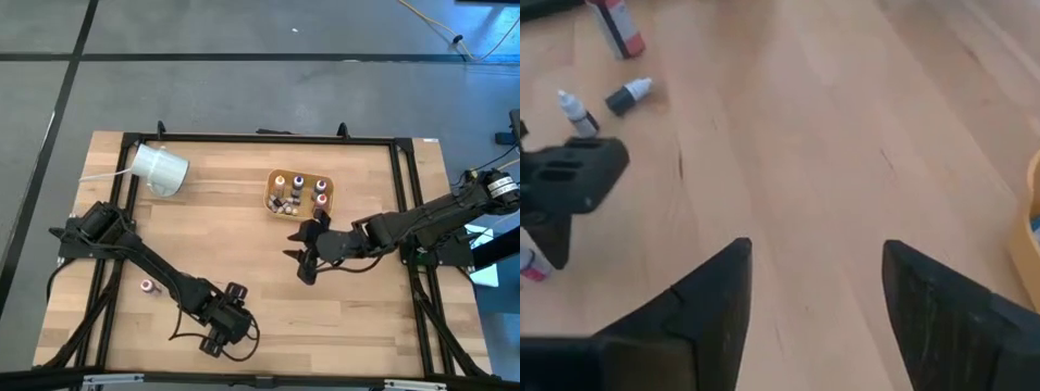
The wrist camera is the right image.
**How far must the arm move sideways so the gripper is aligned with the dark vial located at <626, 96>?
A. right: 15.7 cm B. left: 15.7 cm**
B

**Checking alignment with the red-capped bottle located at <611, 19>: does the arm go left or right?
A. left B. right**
A

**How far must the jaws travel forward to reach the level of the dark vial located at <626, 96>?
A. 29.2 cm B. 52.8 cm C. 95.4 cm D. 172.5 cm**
A

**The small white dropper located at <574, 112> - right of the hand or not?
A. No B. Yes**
A

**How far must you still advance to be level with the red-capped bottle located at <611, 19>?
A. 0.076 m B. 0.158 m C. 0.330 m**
C

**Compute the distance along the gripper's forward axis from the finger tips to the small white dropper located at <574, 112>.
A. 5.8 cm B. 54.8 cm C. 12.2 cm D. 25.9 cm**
D

